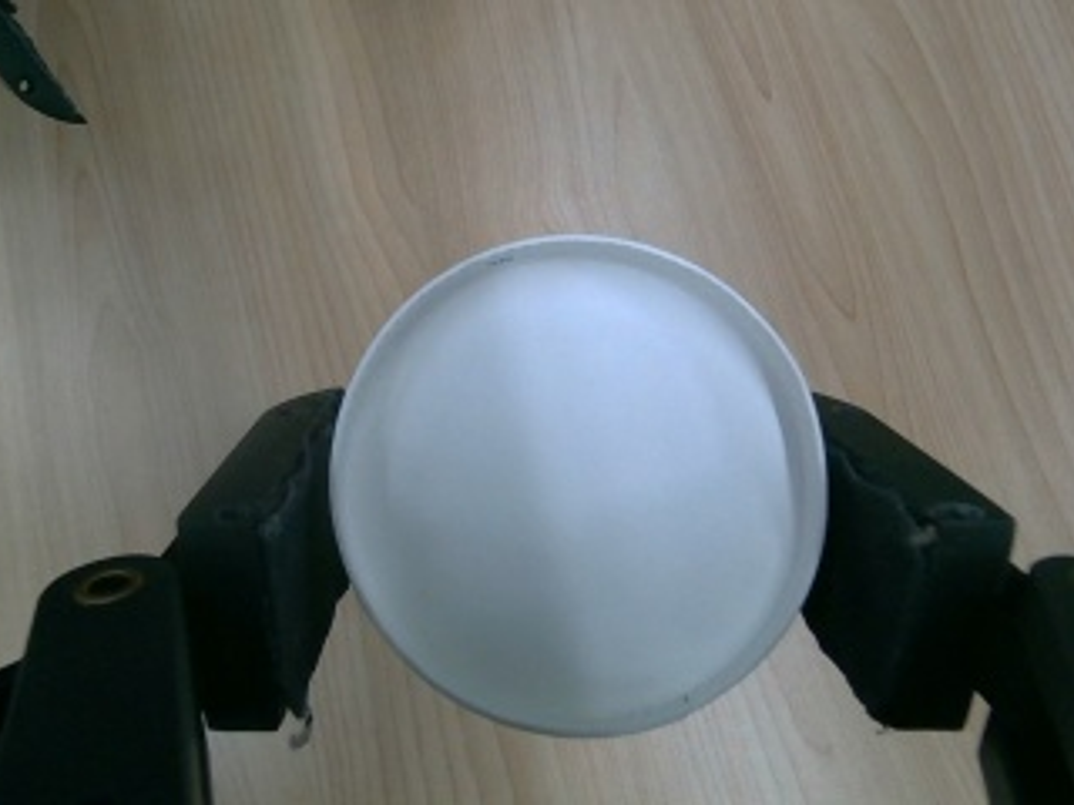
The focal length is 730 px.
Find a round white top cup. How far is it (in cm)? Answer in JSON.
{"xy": [582, 461], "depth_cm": 8.1}
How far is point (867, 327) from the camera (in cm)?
28.5
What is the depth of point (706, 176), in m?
0.296
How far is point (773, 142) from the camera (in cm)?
29.8
